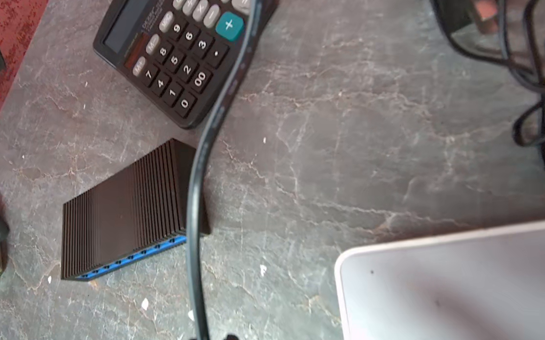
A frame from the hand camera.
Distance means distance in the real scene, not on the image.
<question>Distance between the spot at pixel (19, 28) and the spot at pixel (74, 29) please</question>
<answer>around 210 mm</answer>
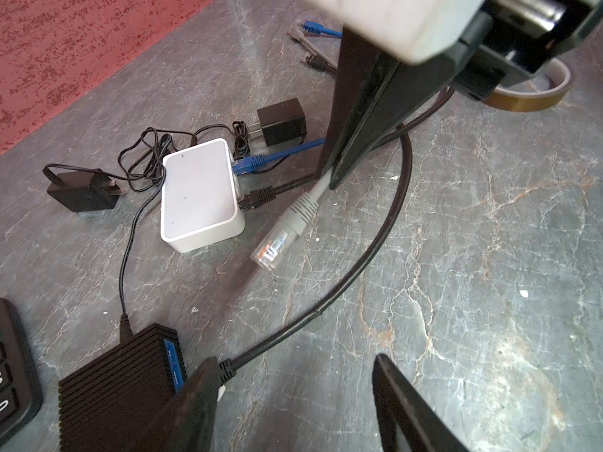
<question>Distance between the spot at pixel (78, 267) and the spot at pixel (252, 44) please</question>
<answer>around 404 mm</answer>
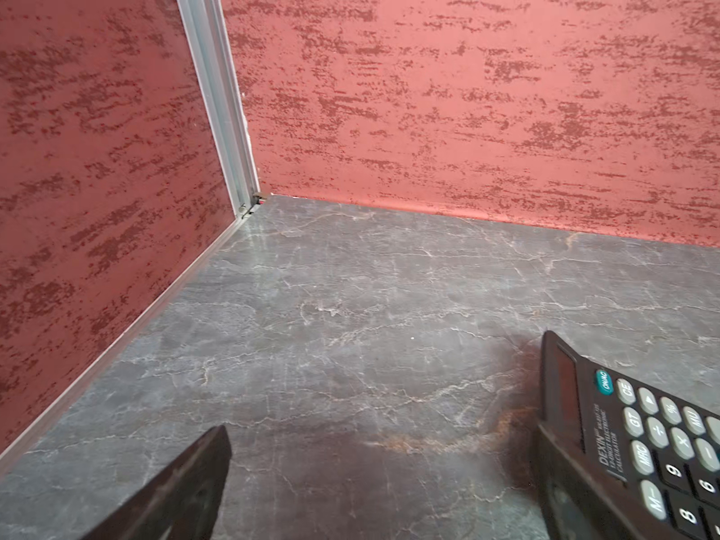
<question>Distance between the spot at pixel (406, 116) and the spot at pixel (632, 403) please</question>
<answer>around 357 mm</answer>
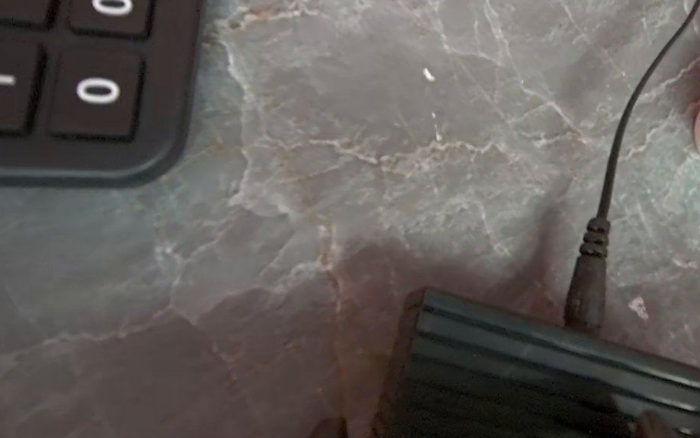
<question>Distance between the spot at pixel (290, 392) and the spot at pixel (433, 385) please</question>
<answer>around 40 mm</answer>
